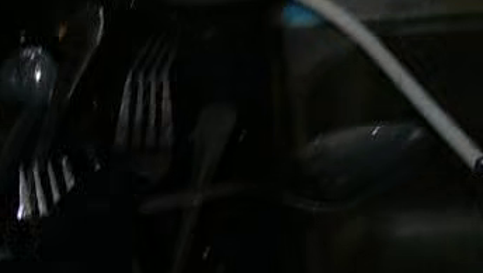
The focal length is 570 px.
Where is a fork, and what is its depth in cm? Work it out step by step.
Location: (143, 132)
Edges: (120, 104), (171, 110)
Span in the image = sqrt((171 - 120)^2 + (110 - 104)^2) = 51 px
Real span: about 2.4 cm
Depth = focal length * real span / span in the image = 570 * 2.4 / 51 = 26.8 cm
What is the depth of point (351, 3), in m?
0.409
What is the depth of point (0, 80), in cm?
29.1
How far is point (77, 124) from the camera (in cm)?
25.1
